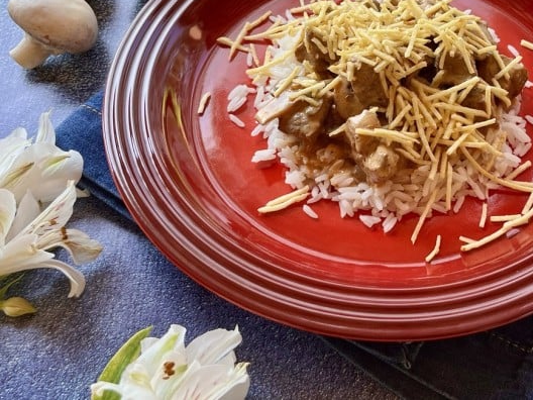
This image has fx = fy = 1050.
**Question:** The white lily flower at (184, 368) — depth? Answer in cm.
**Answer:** about 41.4 centimetres

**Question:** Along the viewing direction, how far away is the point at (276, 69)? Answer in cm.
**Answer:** about 54.1 centimetres

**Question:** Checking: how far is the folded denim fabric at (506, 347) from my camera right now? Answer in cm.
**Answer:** about 46.0 centimetres

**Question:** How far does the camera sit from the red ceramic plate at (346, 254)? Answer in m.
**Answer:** about 0.477 metres

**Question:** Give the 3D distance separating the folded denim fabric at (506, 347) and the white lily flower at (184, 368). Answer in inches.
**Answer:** about 5.5 inches

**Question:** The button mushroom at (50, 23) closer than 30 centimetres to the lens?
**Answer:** no

